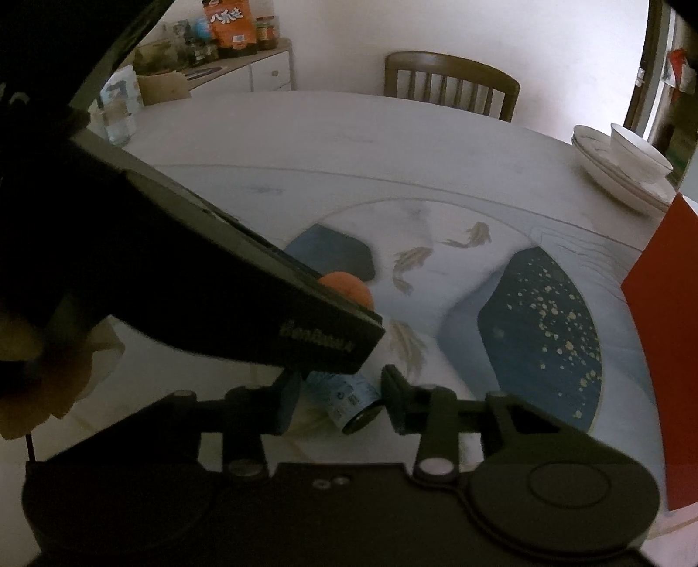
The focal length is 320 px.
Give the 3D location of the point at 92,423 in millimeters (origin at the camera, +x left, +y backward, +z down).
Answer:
(138, -126, 63)

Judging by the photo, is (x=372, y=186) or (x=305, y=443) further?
(x=372, y=186)

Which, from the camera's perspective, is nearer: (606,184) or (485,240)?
(485,240)

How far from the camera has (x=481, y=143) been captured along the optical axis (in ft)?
1.234

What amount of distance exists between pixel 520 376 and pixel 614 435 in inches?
3.23

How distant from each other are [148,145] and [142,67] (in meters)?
0.431

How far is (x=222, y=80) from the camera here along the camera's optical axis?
53.6 cm

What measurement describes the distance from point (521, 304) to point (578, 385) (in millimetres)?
69

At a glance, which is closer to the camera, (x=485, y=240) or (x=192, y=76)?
(x=485, y=240)

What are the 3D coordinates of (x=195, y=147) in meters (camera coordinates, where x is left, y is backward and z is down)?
(0.180, -0.317, -0.185)

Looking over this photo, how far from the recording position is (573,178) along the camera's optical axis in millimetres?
356

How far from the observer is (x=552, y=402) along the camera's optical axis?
0.156m

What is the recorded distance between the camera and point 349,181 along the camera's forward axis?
0.276 meters

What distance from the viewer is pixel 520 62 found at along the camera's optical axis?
26.64 inches

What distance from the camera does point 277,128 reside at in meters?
0.348

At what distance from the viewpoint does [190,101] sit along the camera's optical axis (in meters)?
0.453

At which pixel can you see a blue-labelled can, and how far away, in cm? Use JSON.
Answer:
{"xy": [349, 399], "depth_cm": 13.0}

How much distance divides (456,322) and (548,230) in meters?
0.168
